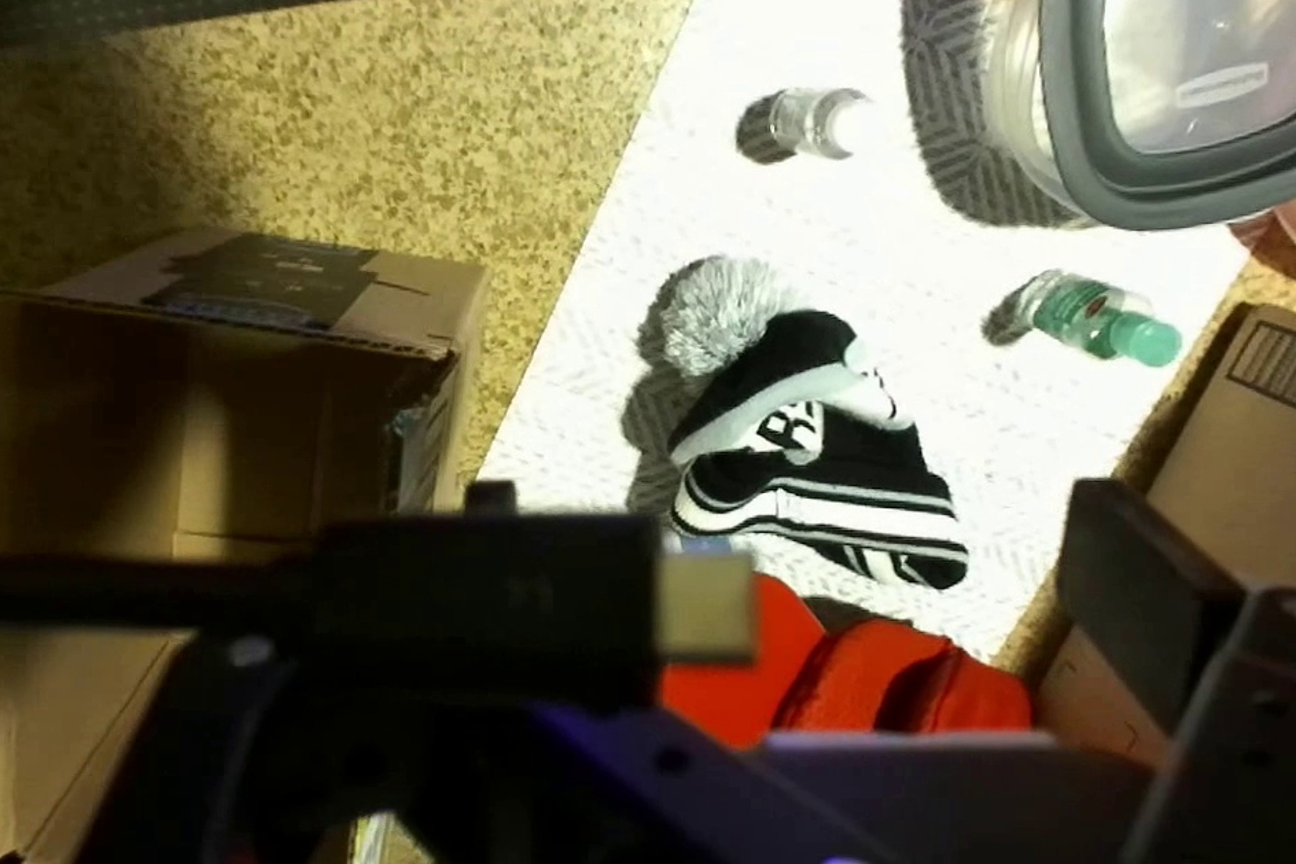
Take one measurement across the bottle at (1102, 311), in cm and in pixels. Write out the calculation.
Real size ≈ 3.6 cm
Edge pixels: (1088, 352), (1112, 286)
Apparent size = sqrt((1112 - 1088)^2 + (352 - 286)^2) = 70 px
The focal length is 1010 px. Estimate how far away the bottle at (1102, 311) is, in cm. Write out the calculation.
Depth = focal length * real size / apparent size = 1010 * 3.6 / 70 = 51.9 cm
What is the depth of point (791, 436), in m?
0.499
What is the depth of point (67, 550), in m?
0.460
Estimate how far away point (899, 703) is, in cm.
57.2
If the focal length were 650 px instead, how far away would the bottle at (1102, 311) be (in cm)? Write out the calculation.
Depth = focal length * real size / apparent size = 650 * 3.6 / 70 = 33.4 cm
